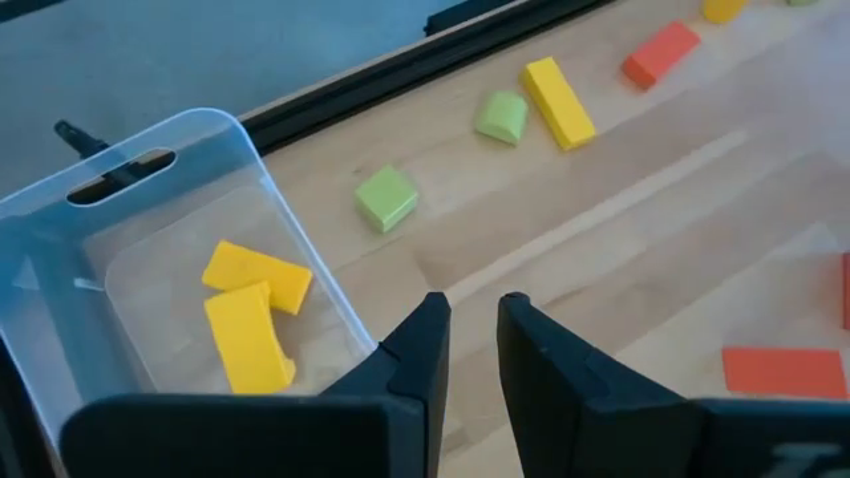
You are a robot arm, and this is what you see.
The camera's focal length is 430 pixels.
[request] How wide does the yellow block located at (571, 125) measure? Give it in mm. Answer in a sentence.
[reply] The width of the yellow block located at (571, 125) is 28 millimetres.
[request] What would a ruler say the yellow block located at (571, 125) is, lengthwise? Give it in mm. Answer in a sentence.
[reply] A ruler laid along the yellow block located at (571, 125) would read about 73 millimetres.
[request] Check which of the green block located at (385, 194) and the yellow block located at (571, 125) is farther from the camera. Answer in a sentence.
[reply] In this photo, of the green block located at (385, 194) and the yellow block located at (571, 125), the more distant one is the yellow block.
